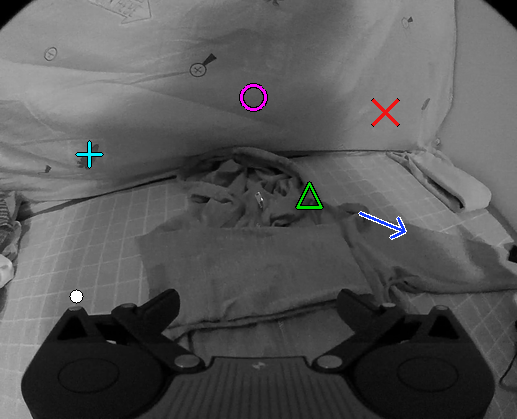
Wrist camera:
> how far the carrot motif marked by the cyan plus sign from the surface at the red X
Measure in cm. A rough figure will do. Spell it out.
sixty-six centimetres
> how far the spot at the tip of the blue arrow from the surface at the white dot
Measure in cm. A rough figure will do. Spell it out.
fifty-four centimetres
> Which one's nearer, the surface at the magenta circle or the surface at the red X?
the surface at the magenta circle
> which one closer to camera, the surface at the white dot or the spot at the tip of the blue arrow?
the surface at the white dot
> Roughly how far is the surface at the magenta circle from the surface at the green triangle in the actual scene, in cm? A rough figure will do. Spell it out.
twenty-one centimetres
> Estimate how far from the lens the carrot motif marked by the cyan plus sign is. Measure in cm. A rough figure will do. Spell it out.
thirty-seven centimetres
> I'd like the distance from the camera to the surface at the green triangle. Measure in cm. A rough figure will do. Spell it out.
thirty-seven centimetres
